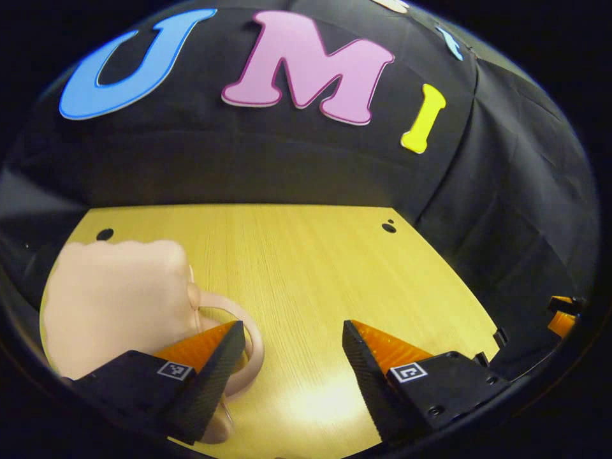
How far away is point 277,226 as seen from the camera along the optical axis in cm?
50.8

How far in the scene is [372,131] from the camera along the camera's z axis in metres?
0.463

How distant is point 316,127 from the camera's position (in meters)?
0.415

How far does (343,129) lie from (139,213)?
0.576 m

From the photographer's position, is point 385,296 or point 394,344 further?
point 385,296

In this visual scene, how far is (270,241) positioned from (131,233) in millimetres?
350

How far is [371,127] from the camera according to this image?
0.454 metres

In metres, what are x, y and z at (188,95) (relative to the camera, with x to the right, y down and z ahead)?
(-0.216, -0.287, 0.255)

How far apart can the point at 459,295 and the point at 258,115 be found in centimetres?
71.8

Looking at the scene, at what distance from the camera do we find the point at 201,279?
0.333 m

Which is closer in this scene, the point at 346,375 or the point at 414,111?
the point at 346,375

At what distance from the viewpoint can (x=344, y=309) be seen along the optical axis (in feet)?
1.150

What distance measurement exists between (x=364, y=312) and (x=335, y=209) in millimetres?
385

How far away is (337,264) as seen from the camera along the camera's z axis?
444 mm

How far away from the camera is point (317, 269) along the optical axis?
421 mm

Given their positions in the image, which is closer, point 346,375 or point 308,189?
point 346,375

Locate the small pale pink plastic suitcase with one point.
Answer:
[118, 305]

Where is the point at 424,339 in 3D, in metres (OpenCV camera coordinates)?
(0.246, 0.252, 0.311)

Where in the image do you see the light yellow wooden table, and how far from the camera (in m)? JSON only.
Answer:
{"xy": [309, 268], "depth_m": 0.417}
